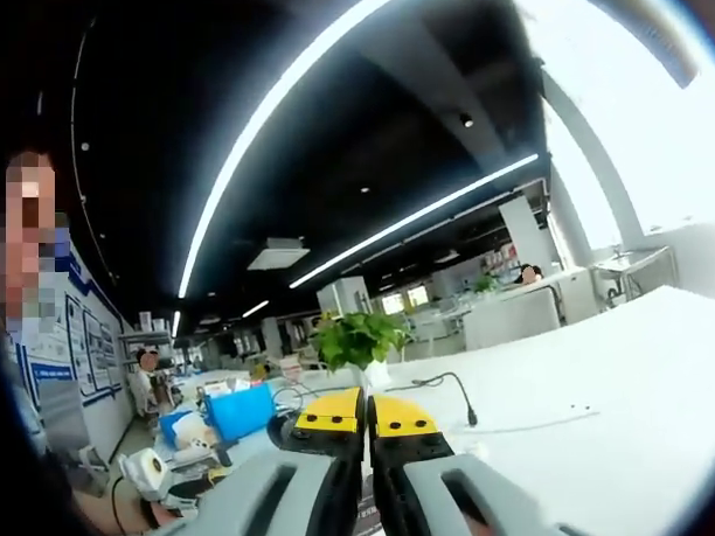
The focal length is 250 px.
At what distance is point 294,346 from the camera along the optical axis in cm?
487.5

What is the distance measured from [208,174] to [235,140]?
2.557ft

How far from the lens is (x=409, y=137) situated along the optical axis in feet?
8.23

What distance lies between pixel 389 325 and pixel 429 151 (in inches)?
103.90

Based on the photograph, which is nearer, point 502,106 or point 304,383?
point 304,383

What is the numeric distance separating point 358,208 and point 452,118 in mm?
1974

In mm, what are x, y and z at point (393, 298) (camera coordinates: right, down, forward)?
(696, 596, 4793)

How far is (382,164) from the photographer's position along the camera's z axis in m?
2.89

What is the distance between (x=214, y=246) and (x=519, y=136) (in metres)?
4.92

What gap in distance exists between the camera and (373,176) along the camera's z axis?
10.144 feet

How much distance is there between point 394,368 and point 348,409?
1.13 m

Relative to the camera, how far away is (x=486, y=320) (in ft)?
3.27

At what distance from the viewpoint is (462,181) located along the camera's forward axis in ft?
11.64

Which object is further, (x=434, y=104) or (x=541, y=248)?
(x=541, y=248)

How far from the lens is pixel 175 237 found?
9.686 ft

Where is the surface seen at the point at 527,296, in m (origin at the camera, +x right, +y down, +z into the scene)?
(0.720, 0.118, 0.871)

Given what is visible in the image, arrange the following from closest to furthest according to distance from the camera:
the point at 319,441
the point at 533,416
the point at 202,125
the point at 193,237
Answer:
the point at 319,441 < the point at 533,416 < the point at 202,125 < the point at 193,237

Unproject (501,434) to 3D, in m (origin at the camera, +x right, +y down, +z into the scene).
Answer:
(0.241, 0.289, 0.299)

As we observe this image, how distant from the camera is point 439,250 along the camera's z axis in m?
4.93

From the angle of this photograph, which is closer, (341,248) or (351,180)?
(351,180)

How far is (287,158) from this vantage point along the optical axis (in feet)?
7.95

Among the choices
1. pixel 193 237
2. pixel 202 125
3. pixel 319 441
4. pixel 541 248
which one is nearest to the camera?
pixel 319 441

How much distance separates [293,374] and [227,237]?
2.93m
